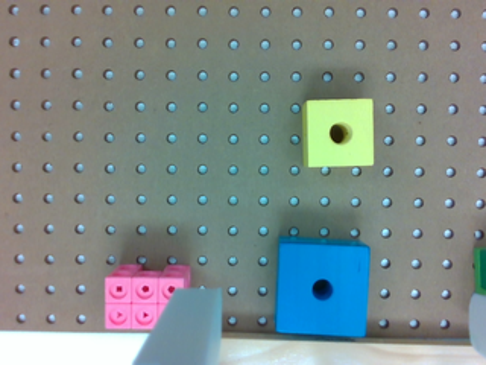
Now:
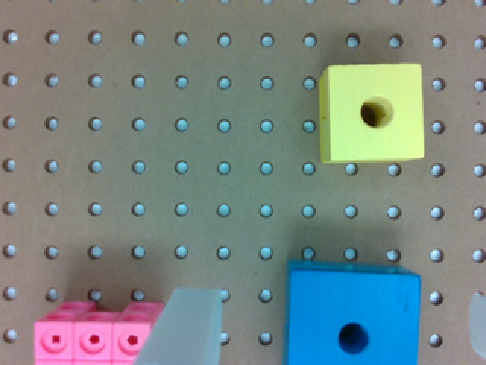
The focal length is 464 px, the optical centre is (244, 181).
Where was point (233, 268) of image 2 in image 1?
[239, 241]
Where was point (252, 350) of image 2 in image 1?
[253, 299]
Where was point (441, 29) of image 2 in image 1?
[392, 68]
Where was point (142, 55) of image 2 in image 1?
[173, 88]
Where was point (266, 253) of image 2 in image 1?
[263, 231]
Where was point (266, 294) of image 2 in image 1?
[263, 260]
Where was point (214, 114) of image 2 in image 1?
[226, 131]
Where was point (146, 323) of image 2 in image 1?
[180, 278]
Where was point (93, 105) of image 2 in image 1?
[138, 124]
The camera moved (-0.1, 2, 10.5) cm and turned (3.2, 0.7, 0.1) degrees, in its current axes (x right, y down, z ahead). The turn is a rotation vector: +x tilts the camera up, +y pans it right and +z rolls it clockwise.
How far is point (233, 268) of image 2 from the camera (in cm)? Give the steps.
Match in image 1: (239, 241)
Lens distortion: small
Without the rotation = (239, 241) rotated by (-3.2, -0.7, -0.1) degrees = (233, 268)
Disparity in x = 233 - 233 = 0 px, too small to triangulate
Estimated depth ~ 27.6 cm
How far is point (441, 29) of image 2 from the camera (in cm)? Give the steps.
Match in image 1: (392, 68)
Lens distortion: small
Without the rotation = (392, 68) rotated by (-3.2, -0.7, -0.1) degrees = (384, 95)
Disparity in y = 95 - 29 = 66 px
Pixels from centre = 95 - 181 = -86 px
Depth = (focal length * move down - pixels from centre * move ahead) / disparity = (464 * 2 - (-86) * 10.5) / 66 = (928 - (-903)) / 66 = 1831 / 66 = 27.7 cm
